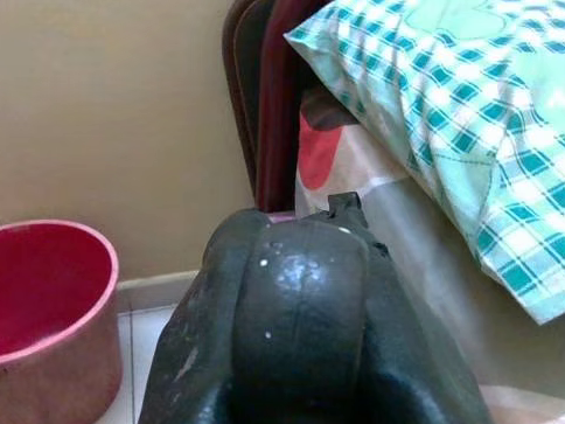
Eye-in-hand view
Give me the depth of point (155, 208). -> about 84 cm
How far from the camera would you say point (25, 174) is? -> about 74 cm
checking depth order, point (253, 57) or point (553, 117) nearer the camera? -> point (553, 117)
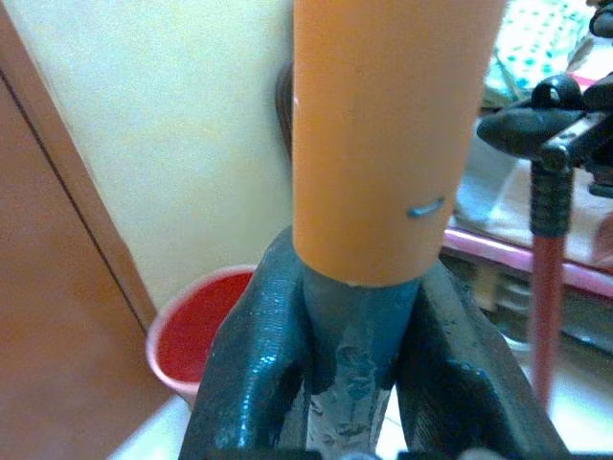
Give me the depth of point (125, 233). -> about 69 cm
How far from the camera would you say point (183, 120) is? -> about 71 cm
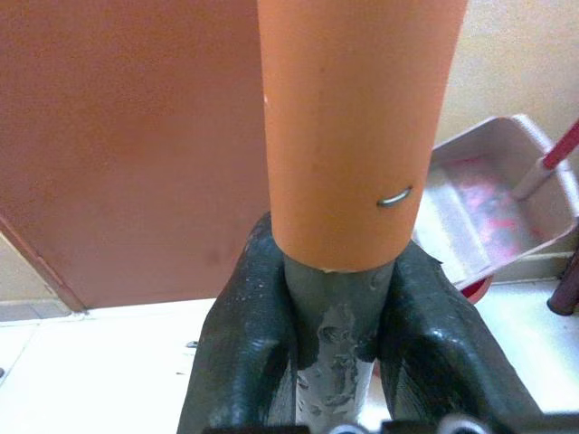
Give me the depth of point (523, 119). -> about 52 cm
How far from the camera would you say point (392, 26) is? -> about 5 cm
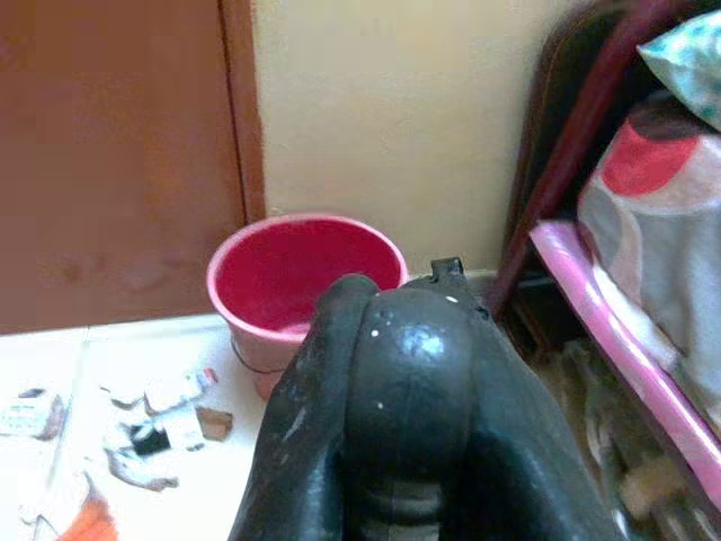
Give me the depth of point (295, 271). -> about 86 cm
How far from the camera would you say point (274, 86) is? -> about 66 cm
